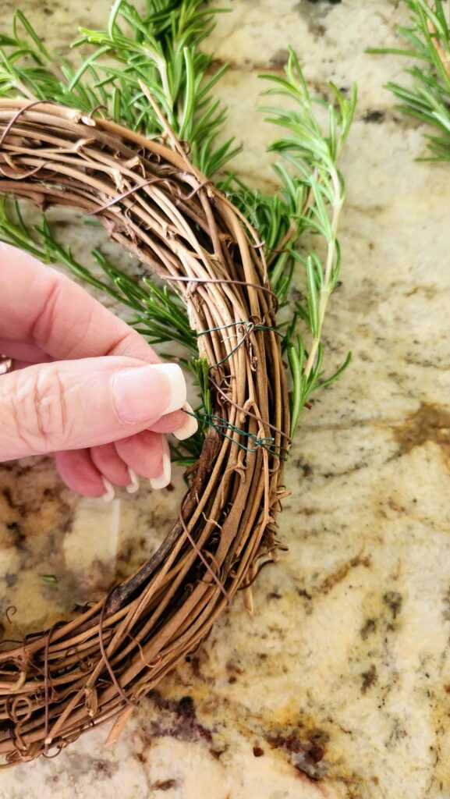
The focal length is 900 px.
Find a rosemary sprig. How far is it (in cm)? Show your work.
Pixel: (311, 217)
Edge pixels: (295, 57), (295, 427)
Size in the image = 427 - 57 = 370 px
True size: about 9.7 cm
Distance from the camera = focal length * true size / size in the image = 900 * 9.7 / 370 = 23.6 cm
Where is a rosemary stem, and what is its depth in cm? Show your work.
Pixel: (327, 272)
Edge pixels: (306, 378), (336, 173)
Size in the image = sqrt((336 - 306)^2 + (378 - 173)^2) = 207 px
True size: about 5.2 cm
Distance from the camera = focal length * true size / size in the image = 900 * 5.2 / 207 = 22.6 cm
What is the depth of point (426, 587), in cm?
22.8
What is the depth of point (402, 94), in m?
0.25
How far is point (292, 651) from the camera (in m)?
0.23
